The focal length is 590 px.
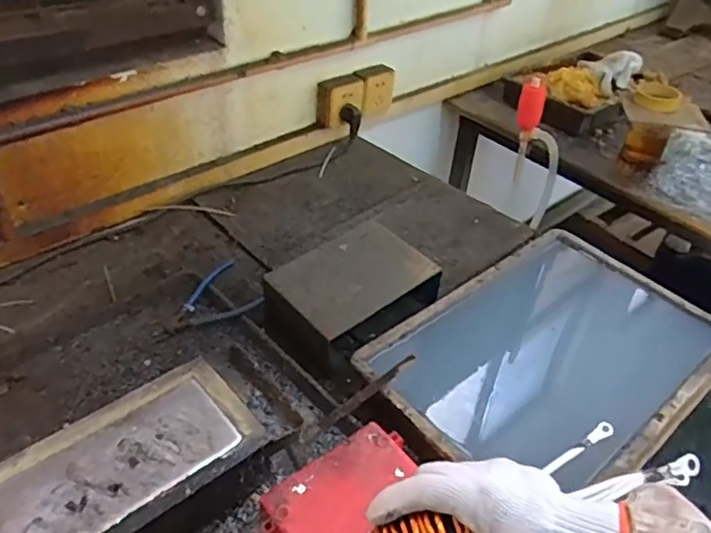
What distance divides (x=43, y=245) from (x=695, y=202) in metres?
1.177

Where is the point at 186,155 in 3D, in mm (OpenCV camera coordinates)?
(-296, -195, 1042)

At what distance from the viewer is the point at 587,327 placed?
83.6 cm

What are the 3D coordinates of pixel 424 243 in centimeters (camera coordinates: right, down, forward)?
(11.5, -3.9, 100.1)

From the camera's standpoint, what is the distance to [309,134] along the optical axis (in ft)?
3.890

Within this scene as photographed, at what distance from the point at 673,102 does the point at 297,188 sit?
2.514 ft

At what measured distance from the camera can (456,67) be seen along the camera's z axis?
4.736 feet

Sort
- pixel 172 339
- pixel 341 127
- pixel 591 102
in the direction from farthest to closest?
pixel 591 102
pixel 341 127
pixel 172 339

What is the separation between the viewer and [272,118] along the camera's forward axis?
44.19 inches

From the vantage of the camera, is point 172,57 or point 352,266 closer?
point 352,266

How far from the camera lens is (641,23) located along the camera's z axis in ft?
5.741

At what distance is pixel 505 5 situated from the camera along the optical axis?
55.08 inches

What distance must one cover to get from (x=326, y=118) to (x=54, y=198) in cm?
52.2

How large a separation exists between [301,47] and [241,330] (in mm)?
573

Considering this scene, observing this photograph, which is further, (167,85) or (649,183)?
(649,183)

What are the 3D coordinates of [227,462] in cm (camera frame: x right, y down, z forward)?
(-12.2, 18.8, 56.8)

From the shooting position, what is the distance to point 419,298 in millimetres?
854

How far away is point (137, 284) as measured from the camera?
2.853ft

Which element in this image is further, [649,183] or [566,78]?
[566,78]

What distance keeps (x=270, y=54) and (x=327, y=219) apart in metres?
0.311

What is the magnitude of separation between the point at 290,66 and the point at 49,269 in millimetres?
538

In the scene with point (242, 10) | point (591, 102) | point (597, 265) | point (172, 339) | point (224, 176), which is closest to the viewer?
point (172, 339)

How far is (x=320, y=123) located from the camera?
46.93 inches
